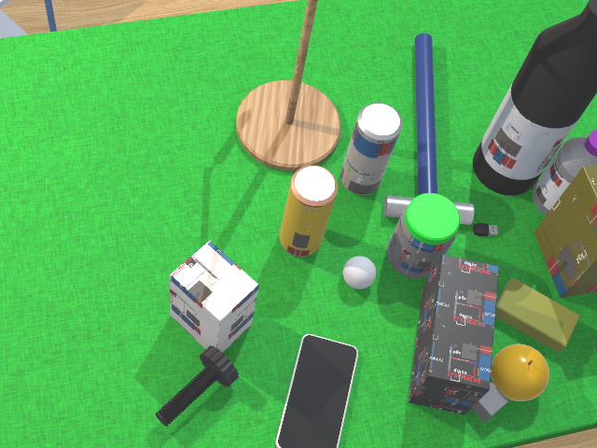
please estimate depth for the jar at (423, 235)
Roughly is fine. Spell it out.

one hundred two centimetres

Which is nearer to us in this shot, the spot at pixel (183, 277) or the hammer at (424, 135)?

the spot at pixel (183, 277)

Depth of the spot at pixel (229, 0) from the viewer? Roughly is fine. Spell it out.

two hundred twenty-seven centimetres

